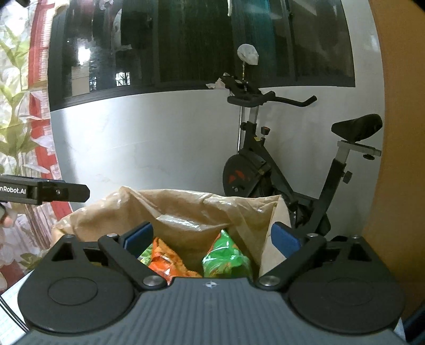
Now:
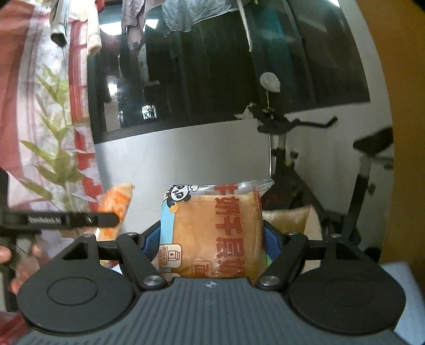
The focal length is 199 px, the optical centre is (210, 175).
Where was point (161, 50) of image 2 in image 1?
[134, 12]
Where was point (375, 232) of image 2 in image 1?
[346, 221]
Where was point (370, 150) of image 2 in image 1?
[351, 136]
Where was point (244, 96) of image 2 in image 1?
[219, 66]
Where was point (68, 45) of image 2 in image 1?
[34, 5]
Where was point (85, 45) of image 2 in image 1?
[53, 5]
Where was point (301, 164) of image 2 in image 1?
[271, 141]
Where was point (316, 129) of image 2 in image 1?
[291, 106]
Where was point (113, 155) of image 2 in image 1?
[72, 122]
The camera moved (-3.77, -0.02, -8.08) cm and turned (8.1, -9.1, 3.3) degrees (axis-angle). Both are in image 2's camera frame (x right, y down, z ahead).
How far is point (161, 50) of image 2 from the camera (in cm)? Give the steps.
Match in image 1: (134, 12)
Lens distortion: too large to triangulate
Depth ≈ 135.0 cm
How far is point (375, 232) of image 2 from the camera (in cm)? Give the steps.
Match in image 1: (346, 221)
Lens distortion: too large to triangulate
Depth ≈ 82.8 cm
